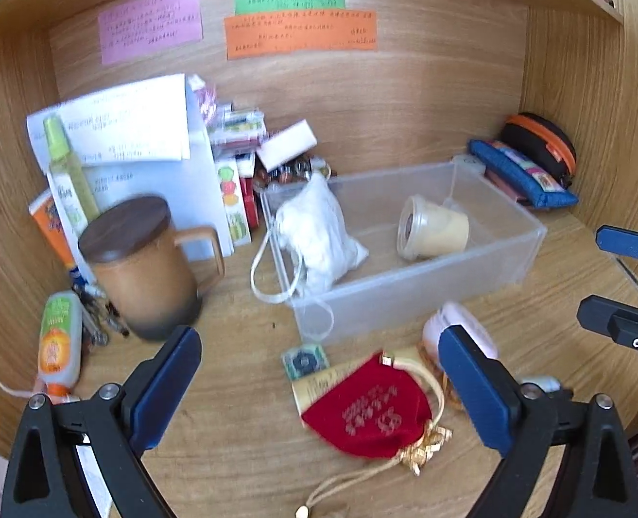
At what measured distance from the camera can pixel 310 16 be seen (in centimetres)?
29.7

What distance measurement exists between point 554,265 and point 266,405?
14.80 inches

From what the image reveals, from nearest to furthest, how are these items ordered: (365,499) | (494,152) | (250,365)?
1. (365,499)
2. (250,365)
3. (494,152)

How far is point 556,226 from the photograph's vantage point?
1.187 ft

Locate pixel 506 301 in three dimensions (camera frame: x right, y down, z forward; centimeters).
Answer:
(19.9, 4.8, 27.1)

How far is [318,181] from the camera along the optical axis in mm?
293

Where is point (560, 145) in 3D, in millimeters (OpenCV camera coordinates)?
(384, -175, 333)

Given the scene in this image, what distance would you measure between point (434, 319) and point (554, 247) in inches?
11.08

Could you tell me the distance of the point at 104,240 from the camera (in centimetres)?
18.8

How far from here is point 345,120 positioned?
0.411 m

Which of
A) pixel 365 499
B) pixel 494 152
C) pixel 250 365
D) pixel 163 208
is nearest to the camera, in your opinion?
pixel 365 499

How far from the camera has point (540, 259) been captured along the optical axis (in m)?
0.312

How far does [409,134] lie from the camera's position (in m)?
0.447

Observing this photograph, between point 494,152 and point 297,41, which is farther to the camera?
point 494,152

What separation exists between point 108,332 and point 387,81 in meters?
0.496

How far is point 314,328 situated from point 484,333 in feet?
0.432

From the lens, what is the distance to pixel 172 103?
0.637ft

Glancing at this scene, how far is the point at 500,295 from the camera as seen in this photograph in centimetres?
27.8

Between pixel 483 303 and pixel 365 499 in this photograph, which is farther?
pixel 483 303

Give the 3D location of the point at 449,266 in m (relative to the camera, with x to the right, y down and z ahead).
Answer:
(0.104, 0.007, 0.222)

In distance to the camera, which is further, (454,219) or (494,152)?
(494,152)

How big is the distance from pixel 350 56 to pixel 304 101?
0.311 ft

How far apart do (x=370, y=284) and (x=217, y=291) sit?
175 mm
